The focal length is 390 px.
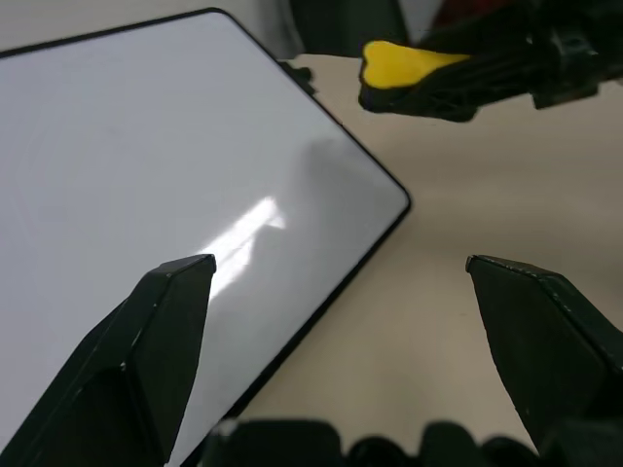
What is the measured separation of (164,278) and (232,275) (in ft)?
0.362

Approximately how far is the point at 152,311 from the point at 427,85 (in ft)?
0.530

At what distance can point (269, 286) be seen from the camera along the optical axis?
0.192 meters

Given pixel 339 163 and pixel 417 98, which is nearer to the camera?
pixel 417 98

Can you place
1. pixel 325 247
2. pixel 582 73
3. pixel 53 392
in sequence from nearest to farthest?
pixel 53 392, pixel 582 73, pixel 325 247

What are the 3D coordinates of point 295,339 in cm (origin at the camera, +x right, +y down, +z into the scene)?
(-0.7, 5.0, 18.6)

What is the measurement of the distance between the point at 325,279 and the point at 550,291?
0.142 meters

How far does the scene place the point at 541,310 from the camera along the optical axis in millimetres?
73

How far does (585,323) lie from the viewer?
65 mm

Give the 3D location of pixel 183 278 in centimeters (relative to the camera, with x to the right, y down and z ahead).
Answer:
(-2.7, 0.9, 8.1)

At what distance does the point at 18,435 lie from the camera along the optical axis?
5.4 centimetres

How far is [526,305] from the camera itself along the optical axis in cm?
7.8

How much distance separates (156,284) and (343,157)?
203 mm

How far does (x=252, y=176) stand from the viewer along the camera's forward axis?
0.218m

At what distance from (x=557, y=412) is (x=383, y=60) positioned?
0.172m

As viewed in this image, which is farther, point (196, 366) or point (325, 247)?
point (325, 247)

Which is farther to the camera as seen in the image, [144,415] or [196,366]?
[196,366]

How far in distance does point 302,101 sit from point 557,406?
24.1 cm

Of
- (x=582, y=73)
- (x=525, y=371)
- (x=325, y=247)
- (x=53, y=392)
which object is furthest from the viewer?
(x=325, y=247)

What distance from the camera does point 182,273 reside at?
81 mm

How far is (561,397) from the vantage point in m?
0.068

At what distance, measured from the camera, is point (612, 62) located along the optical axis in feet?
0.506

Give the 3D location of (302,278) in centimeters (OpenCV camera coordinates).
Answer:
(-0.4, 2.2, 20.2)
